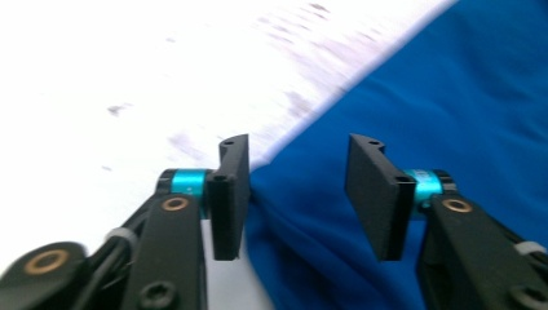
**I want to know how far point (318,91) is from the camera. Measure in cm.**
18.3

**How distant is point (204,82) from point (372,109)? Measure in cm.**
11.1

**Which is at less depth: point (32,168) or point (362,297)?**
point (362,297)

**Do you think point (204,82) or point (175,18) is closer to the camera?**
point (204,82)

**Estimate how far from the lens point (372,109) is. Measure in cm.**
17.0

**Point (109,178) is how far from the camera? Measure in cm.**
14.8

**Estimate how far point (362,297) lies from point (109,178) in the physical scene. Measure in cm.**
13.5

